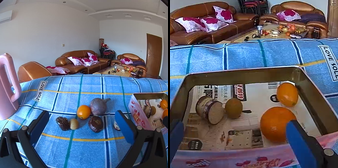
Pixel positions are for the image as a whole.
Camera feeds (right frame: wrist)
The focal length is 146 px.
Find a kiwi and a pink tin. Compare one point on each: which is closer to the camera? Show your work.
Kiwi: at (233, 107), depth ≈ 20.2 cm
Pink tin: at (232, 162), depth ≈ 12.3 cm
Depths: 12.3 < 20.2
Answer: pink tin
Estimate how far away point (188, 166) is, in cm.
13.0
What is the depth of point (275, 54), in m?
0.290
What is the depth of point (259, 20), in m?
3.190
